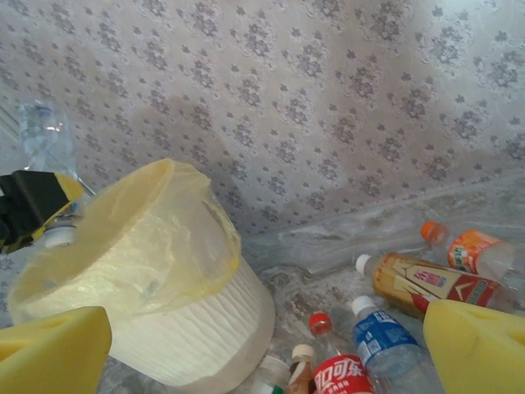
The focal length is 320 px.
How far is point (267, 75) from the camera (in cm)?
52.0
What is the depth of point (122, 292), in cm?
31.2
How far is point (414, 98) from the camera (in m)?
0.482
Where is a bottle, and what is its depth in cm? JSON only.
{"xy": [398, 367], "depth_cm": 33.4}
